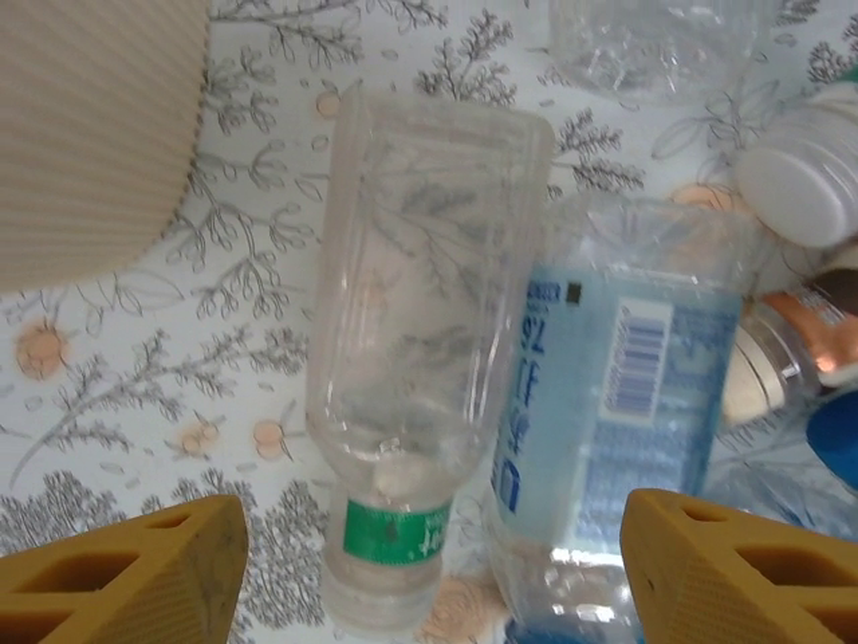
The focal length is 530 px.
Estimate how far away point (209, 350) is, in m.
0.198
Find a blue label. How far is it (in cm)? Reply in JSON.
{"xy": [611, 415], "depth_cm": 14.2}
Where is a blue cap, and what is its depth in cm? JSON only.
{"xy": [833, 428], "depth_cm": 16.7}
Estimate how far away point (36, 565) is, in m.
0.067
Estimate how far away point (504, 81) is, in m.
0.187
